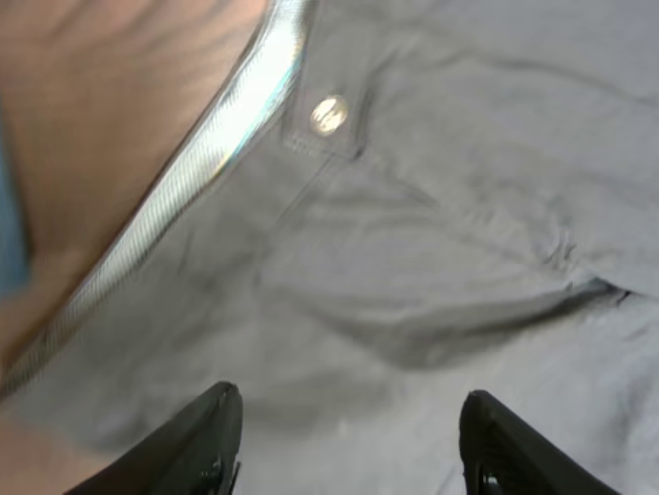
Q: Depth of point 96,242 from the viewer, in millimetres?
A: About 231 mm.
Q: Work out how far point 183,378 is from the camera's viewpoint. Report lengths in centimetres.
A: About 26.2 cm.
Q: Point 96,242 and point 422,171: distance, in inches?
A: About 7.2 in.
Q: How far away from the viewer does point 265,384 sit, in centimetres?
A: About 27.7 cm.
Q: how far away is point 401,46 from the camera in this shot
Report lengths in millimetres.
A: About 246 mm.
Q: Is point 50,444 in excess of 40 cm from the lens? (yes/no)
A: No.
